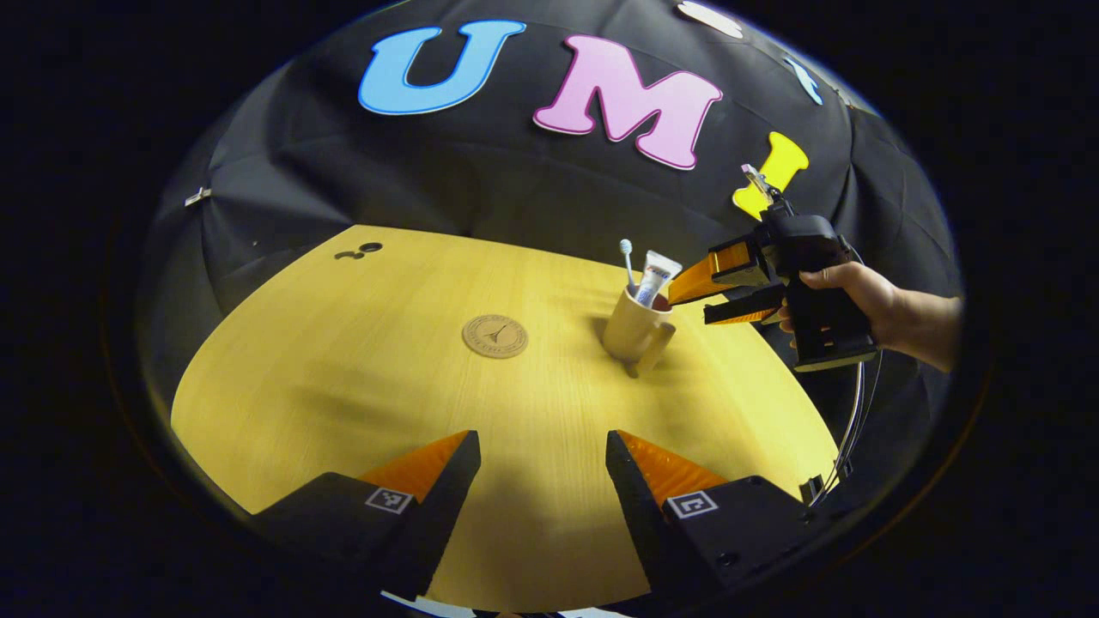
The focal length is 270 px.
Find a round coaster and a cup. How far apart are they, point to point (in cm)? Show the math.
Round coaster: pixel (494, 336), depth: about 35.8 cm
Cup: pixel (639, 331), depth: about 35.8 cm
Offset across the image: about 19.5 cm
Depth offset = 35.8 - 35.8 = 0.0 cm
Total distance = sqrt(offset across the image^2 + depth offset^2) = sqrt(19.5^2 + 0.0^2) = 19.5 cm
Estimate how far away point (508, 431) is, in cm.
24.7
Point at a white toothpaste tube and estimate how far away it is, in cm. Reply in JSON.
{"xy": [662, 269], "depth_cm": 32.4}
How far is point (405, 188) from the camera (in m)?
0.495
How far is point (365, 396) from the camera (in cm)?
22.9
